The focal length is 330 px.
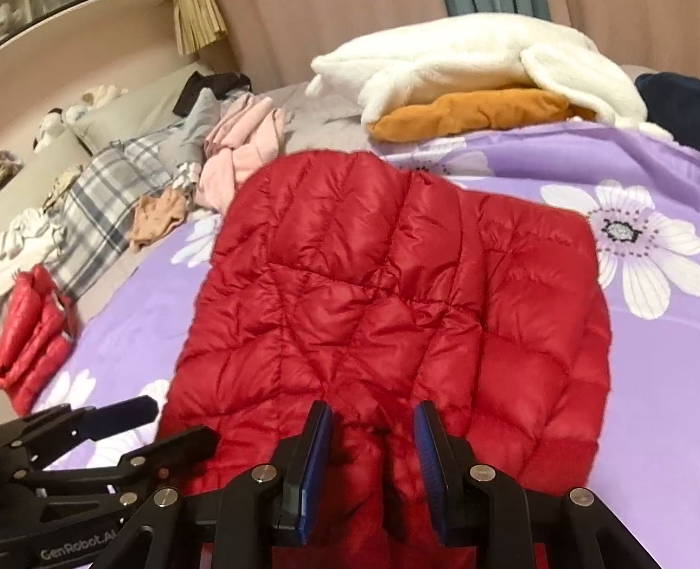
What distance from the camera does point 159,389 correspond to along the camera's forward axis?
10.27 inches

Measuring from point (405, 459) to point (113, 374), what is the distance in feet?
1.18

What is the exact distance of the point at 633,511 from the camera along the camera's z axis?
9.0cm

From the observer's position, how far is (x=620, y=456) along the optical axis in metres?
0.11

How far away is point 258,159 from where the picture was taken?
1.723 feet

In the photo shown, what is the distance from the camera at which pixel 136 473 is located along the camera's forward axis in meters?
0.10

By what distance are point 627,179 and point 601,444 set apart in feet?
1.00

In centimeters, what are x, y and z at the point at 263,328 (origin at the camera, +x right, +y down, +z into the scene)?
(-3.6, 1.8, 13.7)

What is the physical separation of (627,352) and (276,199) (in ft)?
0.74

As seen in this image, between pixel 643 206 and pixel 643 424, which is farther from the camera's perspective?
pixel 643 206

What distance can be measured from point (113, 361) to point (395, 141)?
1.460 feet

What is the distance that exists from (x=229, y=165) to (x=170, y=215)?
19.9 centimetres

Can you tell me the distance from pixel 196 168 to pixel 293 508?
595mm

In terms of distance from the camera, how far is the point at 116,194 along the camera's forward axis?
0.65 meters

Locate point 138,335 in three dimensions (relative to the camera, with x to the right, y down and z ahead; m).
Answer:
(-0.256, 0.052, 0.346)

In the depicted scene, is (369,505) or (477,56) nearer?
(369,505)

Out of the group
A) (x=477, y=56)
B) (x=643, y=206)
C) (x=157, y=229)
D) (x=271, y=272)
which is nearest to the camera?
(x=271, y=272)

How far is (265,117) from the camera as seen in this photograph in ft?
1.81

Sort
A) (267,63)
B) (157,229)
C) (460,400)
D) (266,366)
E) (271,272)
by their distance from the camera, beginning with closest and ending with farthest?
(460,400) < (266,366) < (271,272) < (157,229) < (267,63)

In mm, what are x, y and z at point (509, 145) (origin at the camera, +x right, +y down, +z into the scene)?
(177, -166, 335)

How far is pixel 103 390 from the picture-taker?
29.3 centimetres

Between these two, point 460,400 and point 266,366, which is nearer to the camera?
point 460,400

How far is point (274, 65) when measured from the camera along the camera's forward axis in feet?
3.38
